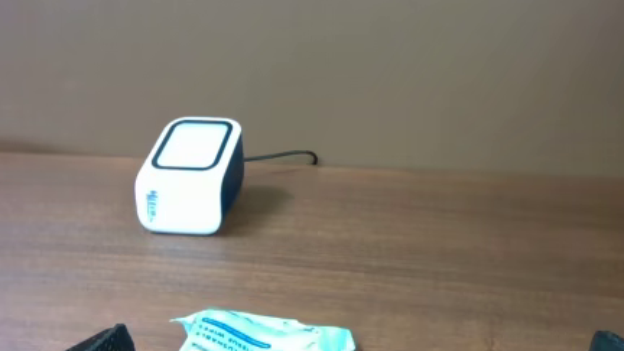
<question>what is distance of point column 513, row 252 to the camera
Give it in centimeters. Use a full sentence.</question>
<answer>Looking through the camera, point column 513, row 252 is about 43.8 centimetres away.</answer>
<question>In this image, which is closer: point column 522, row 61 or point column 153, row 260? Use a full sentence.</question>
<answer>Of point column 522, row 61 and point column 153, row 260, the camera is closer to point column 153, row 260.</answer>
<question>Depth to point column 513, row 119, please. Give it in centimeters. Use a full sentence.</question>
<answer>Point column 513, row 119 appears at a camera distance of 56.7 centimetres.</answer>
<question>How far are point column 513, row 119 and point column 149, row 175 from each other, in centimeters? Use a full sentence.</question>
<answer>In the real scene, point column 513, row 119 and point column 149, row 175 are separated by 42.8 centimetres, point to point.</answer>
